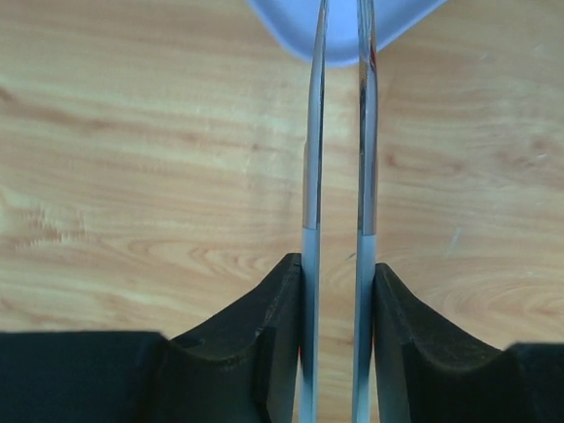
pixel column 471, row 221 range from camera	23 centimetres
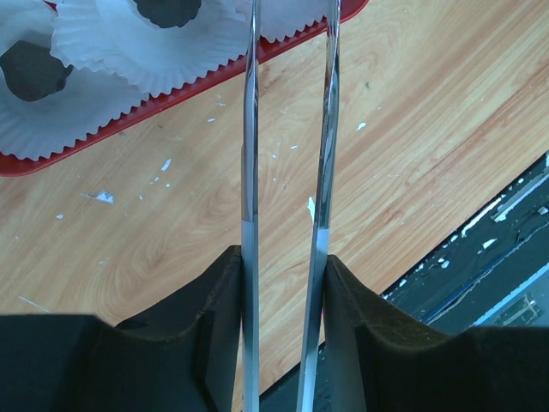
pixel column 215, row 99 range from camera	21 centimetres
